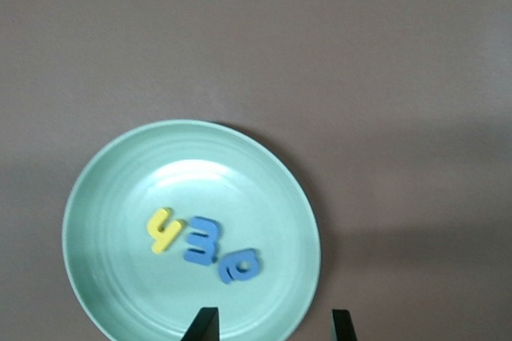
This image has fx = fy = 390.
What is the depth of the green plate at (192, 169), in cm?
30.1
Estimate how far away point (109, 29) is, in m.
0.30
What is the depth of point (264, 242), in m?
0.31
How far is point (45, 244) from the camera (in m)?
0.33
